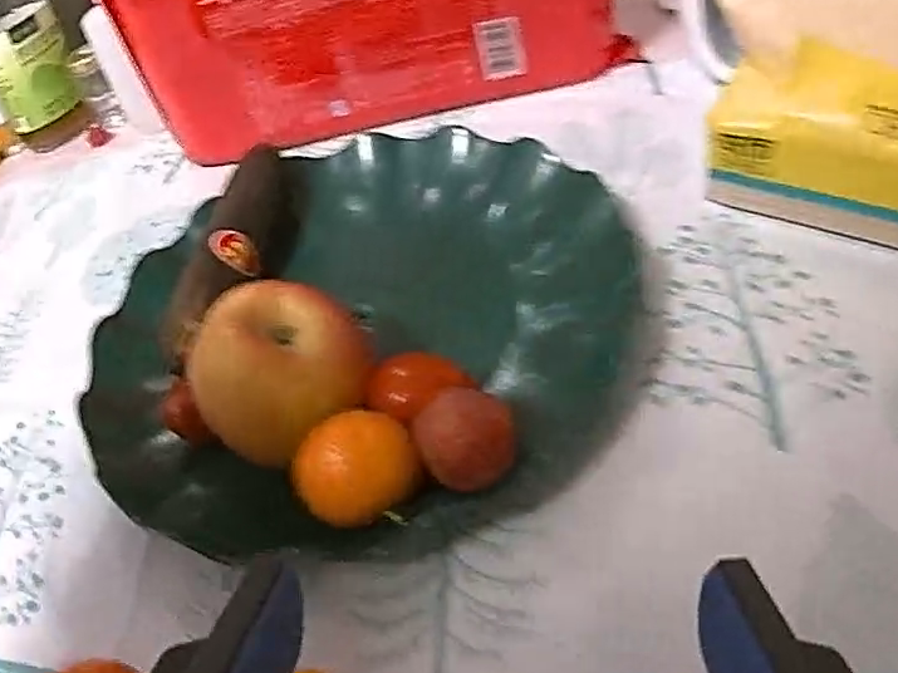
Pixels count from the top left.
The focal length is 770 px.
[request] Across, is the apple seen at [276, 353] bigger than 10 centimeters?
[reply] Nope
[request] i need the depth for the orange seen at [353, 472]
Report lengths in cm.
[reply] ~22.8 centimeters
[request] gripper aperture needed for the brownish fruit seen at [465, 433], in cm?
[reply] ~3.1 centimeters
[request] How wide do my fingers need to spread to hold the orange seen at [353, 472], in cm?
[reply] ~4.0 centimeters
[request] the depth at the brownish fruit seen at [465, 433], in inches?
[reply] ~9.3 inches
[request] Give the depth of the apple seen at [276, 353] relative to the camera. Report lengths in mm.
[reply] ~243 millimeters
